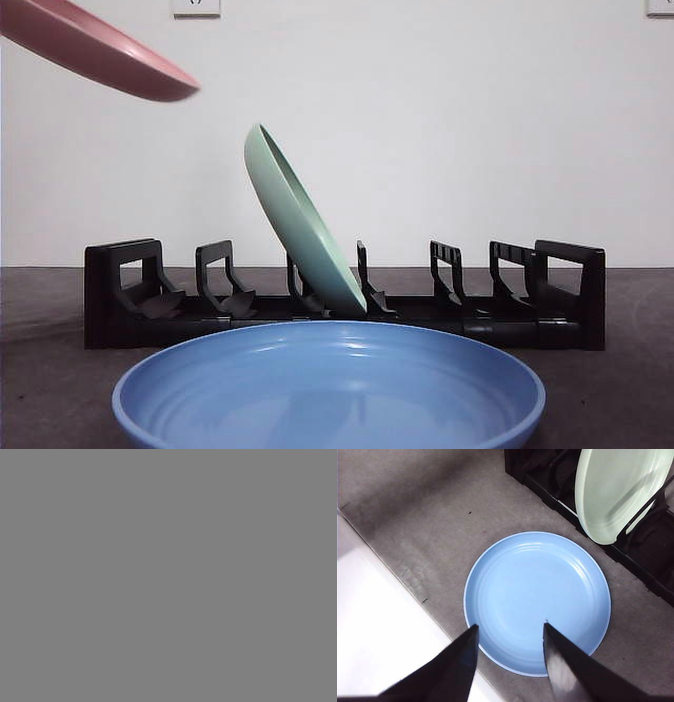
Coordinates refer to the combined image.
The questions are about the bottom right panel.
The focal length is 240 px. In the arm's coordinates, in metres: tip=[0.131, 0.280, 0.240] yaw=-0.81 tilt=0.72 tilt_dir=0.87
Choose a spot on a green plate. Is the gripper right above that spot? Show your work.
Green plate: pixel (616, 491)
Spot straight below the gripper: (523, 649)
Offset right in the picture ≈ 0.135 m
Offset up in the picture ≈ 0.211 m
Picture right, in the arm's axes = (cos(yaw), sin(yaw)) = (cos(-0.81), sin(-0.81)) = (0.689, -0.724)
Picture up, in the arm's axes = (-sin(yaw), cos(yaw)) = (0.724, 0.689)
Move = offset right × picture right + offset up × picture up = 0.135 × (0.689, -0.724) + 0.211 × (0.724, 0.689) = (0.246, 0.048) m
New position = tip + move = (0.131, 0.280) + (0.246, 0.048) = (0.377, 0.328) m
Distance to move = √(0.246² + 0.048²) = 0.251 m
Lined up (within 0.02 m)? 0.251 ≥ 0.02, so no
